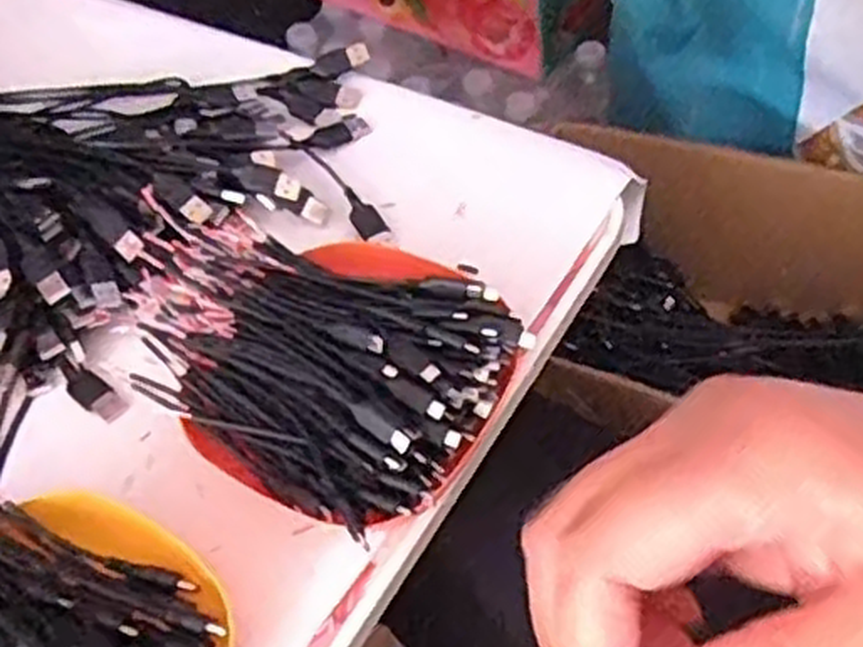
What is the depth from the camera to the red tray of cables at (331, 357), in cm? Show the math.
Opposite edges: (146, 244), (496, 404)
Physical size parallel to the image plane: about 17.4 cm
Size in the image = sqrt((496 - 146)^2 + (404 - 244)^2) = 385 px
Focal length: about 950 px
Depth = focal length * physical size / size in the image = 950 * 17.4 / 385 = 42.9 cm
